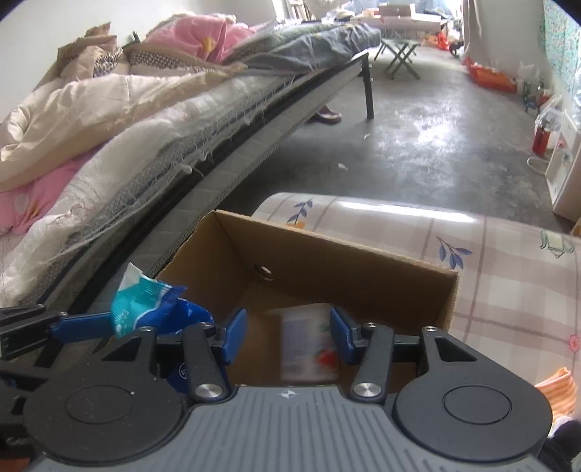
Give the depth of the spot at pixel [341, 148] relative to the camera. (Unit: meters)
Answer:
1.139 m.
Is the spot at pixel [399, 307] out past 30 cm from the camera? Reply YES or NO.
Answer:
NO.
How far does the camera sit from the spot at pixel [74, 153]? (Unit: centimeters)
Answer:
37.9 cm.
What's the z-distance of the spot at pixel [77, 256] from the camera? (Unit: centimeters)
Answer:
33.8 cm.
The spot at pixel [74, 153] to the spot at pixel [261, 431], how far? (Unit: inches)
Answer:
22.6 in.
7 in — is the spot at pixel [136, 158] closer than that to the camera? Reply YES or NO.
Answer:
NO.
